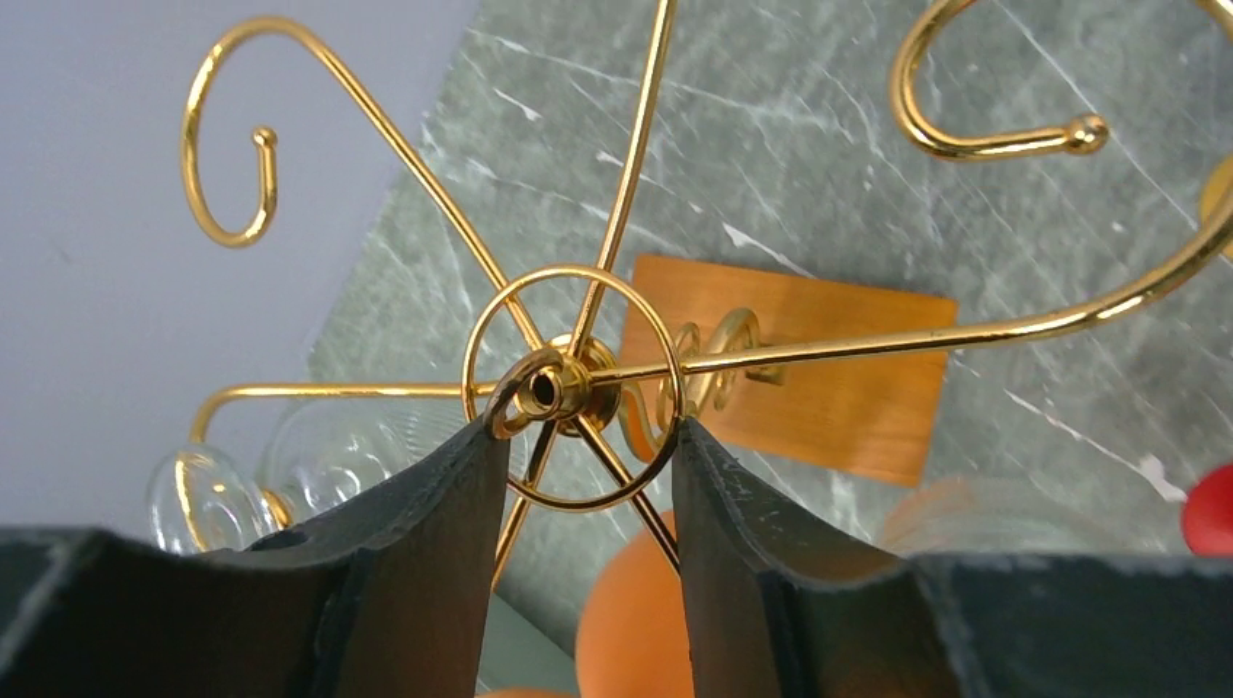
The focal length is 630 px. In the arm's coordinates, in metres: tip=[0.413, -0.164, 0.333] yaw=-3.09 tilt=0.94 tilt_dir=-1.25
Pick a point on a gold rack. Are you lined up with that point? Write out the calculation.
Gold rack: pixel (563, 388)
Where the gripper would land if lowered vertically: (589, 426)
Error right in the image ≈ -0.001 m
Error up in the image ≈ 0.009 m
Image right, in the arm's axes = (cos(yaw), sin(yaw)) = (cos(-3.09), sin(-3.09)) = (-0.999, -0.052)
Image up, in the arm's axes = (-sin(yaw), cos(yaw)) = (0.052, -0.999)
Move = error right * image right + error up * image up = -0.001 * (-0.999, -0.052) + 0.009 * (0.052, -0.999) = (0.001, -0.009) m
Goal = tip + move = (0.413, -0.164) + (0.001, -0.009) = (0.414, -0.173) m
Length of the move = sqrt(0.001^2 + (-0.009)^2) = 0.009 m
Lined up (within 0.02 m)? 0.009 < 0.02, so yes
